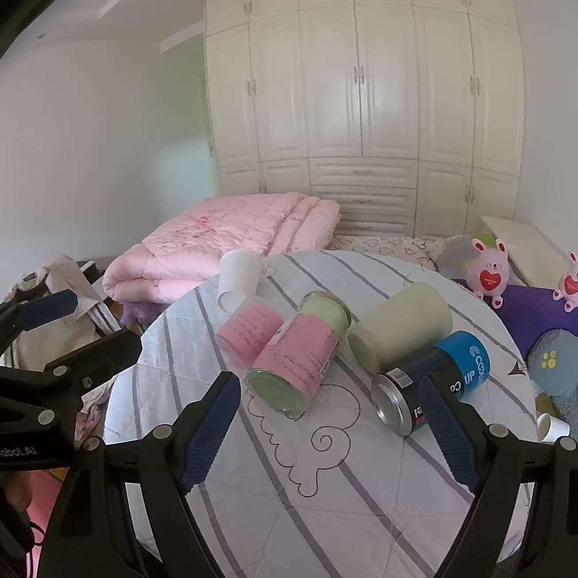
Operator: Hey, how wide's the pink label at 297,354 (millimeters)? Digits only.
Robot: 58
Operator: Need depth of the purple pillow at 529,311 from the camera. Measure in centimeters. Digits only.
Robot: 59.0
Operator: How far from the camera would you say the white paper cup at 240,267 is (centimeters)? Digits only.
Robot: 38.7
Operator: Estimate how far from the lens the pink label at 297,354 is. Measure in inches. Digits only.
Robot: 9.8
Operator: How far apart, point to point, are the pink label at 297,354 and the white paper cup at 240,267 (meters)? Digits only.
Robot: 0.198
